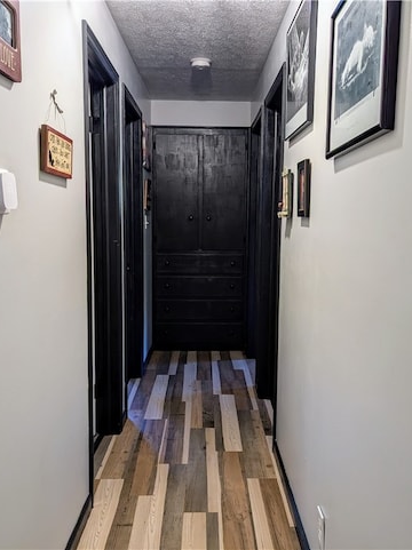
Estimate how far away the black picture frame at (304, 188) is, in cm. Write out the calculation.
Edges: (303, 159), (303, 218)
Actual span ≈ 23.9 cm
Span in pixels = 218 - 159 = 59 px
Focal length ≈ 460 px
Distance from the camera = focal length × actual span / span in pixels = 460 × 23.9 / 59 = 186.3 cm
